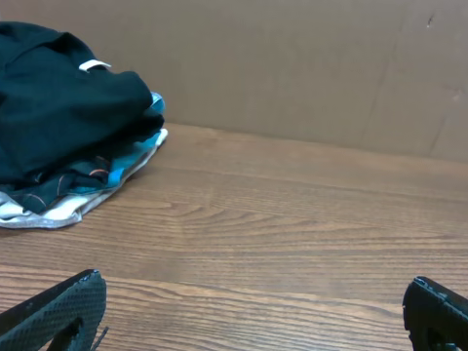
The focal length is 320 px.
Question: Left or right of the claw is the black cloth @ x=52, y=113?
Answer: Left

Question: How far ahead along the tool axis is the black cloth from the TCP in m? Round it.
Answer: 0.23 metres

